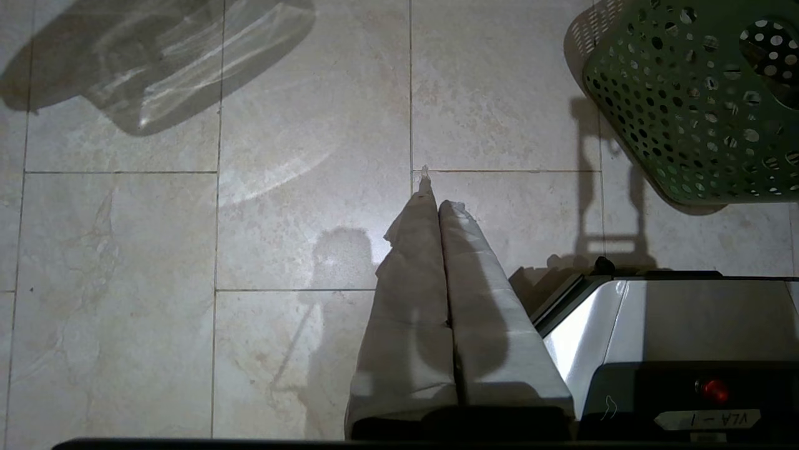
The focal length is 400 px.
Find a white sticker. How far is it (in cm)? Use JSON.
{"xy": [716, 419], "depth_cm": 43.2}
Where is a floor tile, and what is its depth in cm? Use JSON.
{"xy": [112, 369], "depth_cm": 66.5}
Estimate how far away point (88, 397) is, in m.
0.66
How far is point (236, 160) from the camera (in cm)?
69.4
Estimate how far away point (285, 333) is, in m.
0.67
